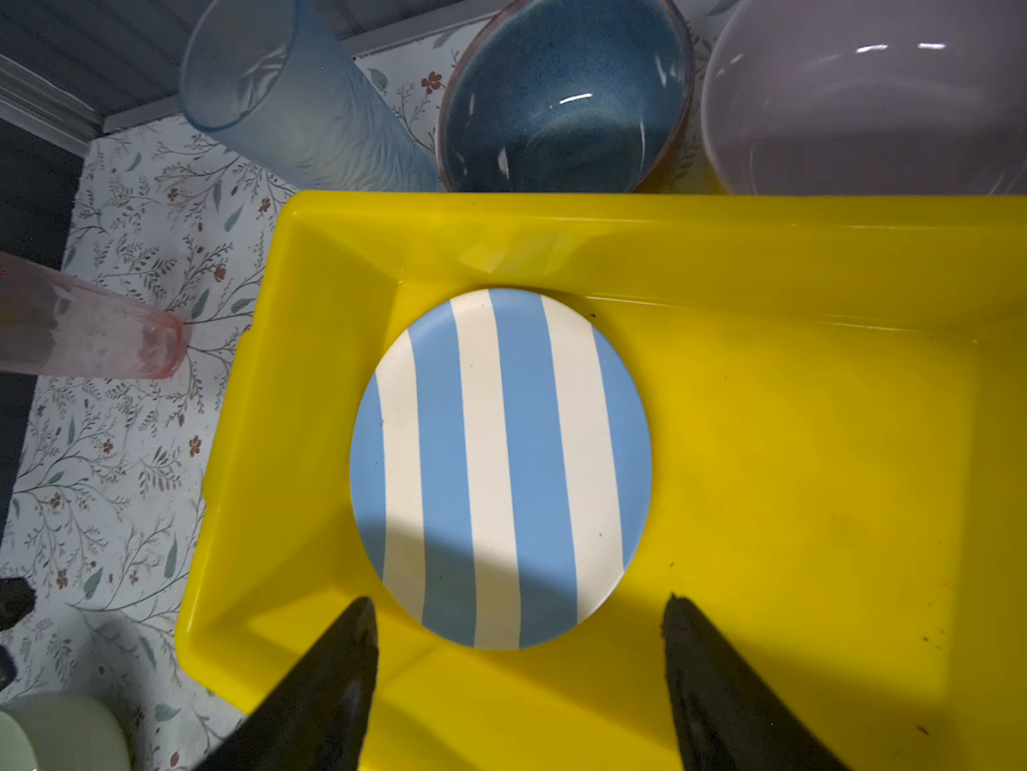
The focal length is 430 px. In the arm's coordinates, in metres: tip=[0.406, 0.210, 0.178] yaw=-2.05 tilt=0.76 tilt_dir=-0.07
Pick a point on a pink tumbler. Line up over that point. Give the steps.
Pink tumbler: pixel (50, 320)
Spot straight below the gripper: (617, 537)
Gap right in the picture ≈ -0.394 m
Gap up in the picture ≈ 0.138 m
Picture right, in the arm's axes = (cos(yaw), sin(yaw)) = (cos(-2.05), sin(-2.05)) = (-0.461, -0.887)
Picture up, in the arm's axes = (-sin(yaw), cos(yaw)) = (0.887, -0.461)
Move = gap right × picture right + gap up × picture up = -0.394 × (-0.461, -0.887) + 0.138 × (0.887, -0.461) = (0.304, 0.286) m
Goal = tip + move = (0.406, 0.210) + (0.304, 0.286) = (0.710, 0.496) m
Distance to move = √(0.304² + 0.286²) = 0.417 m
Lined up before moving (within 0.02 m)? 0.417 ≥ 0.02, so no
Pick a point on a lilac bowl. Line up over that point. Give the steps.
Lilac bowl: pixel (929, 100)
Spot straight below the gripper: (617, 537)
Gap right in the picture ≈ 0.171 m
Gap up in the picture ≈ 0.206 m
Picture right, in the arm's axes = (cos(yaw), sin(yaw)) = (cos(-2.05), sin(-2.05)) = (-0.461, -0.887)
Picture up, in the arm's axes = (-sin(yaw), cos(yaw)) = (0.887, -0.461)
Move = gap right × picture right + gap up × picture up = 0.171 × (-0.461, -0.887) + 0.206 × (0.887, -0.461) = (0.104, -0.247) m
Goal = tip + move = (0.406, 0.210) + (0.104, -0.247) = (0.510, -0.037) m
Distance to move = √(0.104² + (-0.247)²) = 0.268 m
Lined up before moving (within 0.02 m)? 0.268 ≥ 0.02, so no
